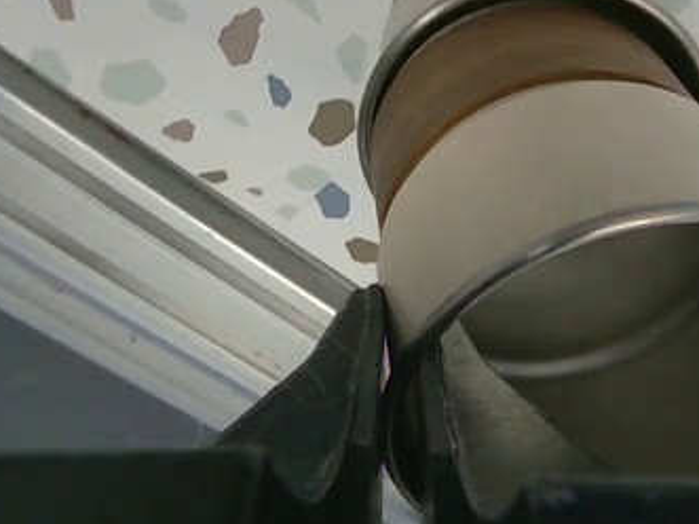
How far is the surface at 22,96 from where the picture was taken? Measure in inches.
Roughly 11 in.
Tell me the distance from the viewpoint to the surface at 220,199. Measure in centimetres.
Maybe 30 cm.
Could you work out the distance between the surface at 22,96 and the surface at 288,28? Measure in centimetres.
Straight line: 9 cm.
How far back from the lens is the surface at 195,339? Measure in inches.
About 13 in.
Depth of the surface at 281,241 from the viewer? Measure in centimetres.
Roughly 31 cm.
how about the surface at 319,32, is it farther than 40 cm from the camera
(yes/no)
no
